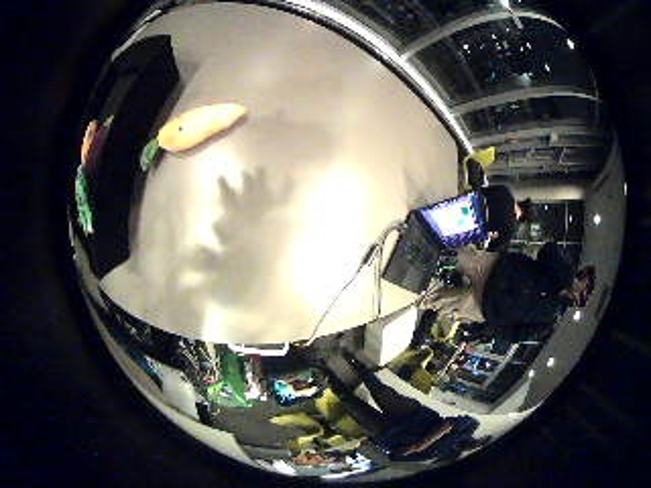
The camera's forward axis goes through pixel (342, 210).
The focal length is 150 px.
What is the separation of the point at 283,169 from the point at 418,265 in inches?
22.64

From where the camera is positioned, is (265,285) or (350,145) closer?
(265,285)

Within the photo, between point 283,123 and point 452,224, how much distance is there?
0.64 metres

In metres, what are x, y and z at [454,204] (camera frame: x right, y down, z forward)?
(0.354, 0.002, 0.425)

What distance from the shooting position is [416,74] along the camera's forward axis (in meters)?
1.32

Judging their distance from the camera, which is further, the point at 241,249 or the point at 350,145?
the point at 350,145

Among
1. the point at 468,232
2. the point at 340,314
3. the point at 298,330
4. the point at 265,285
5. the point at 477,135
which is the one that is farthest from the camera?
the point at 477,135

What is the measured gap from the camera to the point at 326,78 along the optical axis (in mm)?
340

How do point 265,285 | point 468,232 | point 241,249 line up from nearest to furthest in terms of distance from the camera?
1. point 241,249
2. point 265,285
3. point 468,232

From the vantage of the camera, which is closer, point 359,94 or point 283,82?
point 283,82

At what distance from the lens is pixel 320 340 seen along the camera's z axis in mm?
1028

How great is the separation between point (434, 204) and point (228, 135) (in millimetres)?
580

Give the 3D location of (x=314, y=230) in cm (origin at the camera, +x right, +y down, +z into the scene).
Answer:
(-6.9, 6.0, 33.1)

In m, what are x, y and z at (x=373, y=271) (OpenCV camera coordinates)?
(0.085, 0.204, 0.430)

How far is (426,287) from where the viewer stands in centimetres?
59.7

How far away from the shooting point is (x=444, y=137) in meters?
0.74

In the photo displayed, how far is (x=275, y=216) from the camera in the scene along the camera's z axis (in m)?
0.29

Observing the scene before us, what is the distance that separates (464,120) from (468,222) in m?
3.25

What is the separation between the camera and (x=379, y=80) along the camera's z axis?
45.2 centimetres

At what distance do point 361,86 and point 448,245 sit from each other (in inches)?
29.57

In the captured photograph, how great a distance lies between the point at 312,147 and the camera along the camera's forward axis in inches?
12.88

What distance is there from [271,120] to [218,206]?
7.86 inches

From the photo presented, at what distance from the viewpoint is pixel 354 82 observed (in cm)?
39.2
